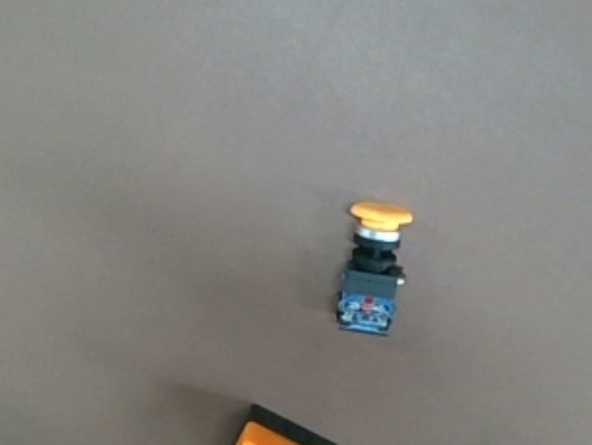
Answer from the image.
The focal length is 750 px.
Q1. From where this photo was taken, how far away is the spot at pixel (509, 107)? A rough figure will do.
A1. 48 cm

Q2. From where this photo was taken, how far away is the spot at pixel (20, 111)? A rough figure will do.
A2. 48 cm

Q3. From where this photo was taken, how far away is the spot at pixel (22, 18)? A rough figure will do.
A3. 48 cm

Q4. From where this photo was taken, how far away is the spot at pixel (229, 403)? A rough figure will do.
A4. 51 cm

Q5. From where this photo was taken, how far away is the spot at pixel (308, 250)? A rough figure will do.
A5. 49 cm

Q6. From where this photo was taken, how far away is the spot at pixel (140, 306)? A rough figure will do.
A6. 50 cm

